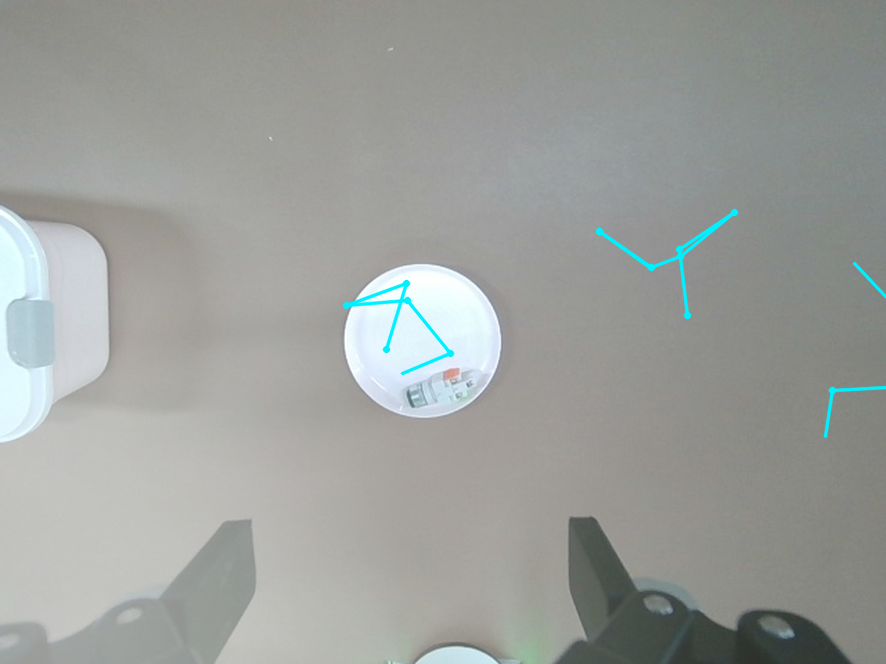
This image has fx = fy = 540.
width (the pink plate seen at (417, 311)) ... 19 centimetres
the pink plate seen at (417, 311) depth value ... 64 centimetres
